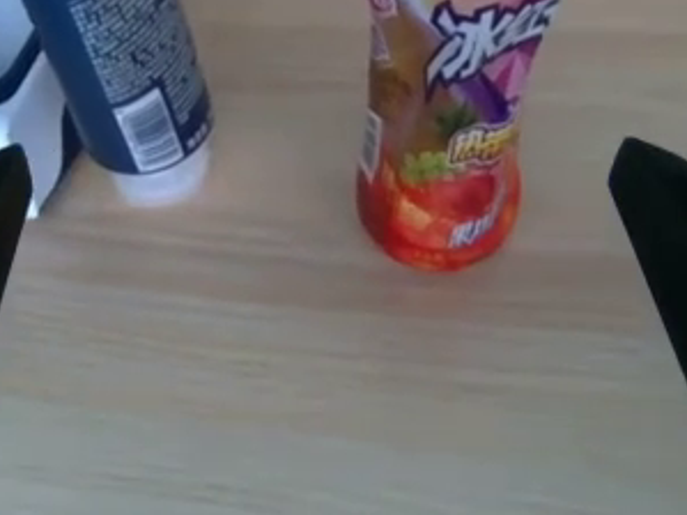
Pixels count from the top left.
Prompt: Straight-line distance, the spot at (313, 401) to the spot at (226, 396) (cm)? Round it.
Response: Around 3 cm, point to point.

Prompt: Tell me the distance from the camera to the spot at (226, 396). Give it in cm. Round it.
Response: Estimated at 29 cm.

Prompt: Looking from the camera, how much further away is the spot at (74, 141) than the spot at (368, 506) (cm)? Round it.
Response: By about 8 cm.

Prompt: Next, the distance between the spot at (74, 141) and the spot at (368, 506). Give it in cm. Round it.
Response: They're about 21 cm apart.

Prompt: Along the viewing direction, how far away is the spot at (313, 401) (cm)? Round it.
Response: 29 cm or so.

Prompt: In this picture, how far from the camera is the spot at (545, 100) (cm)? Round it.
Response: 38 cm from the camera.

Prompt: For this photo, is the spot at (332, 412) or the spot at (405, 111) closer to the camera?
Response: The spot at (405, 111) is nearer the lens.

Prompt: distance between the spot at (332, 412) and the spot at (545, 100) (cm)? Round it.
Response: roughly 19 cm

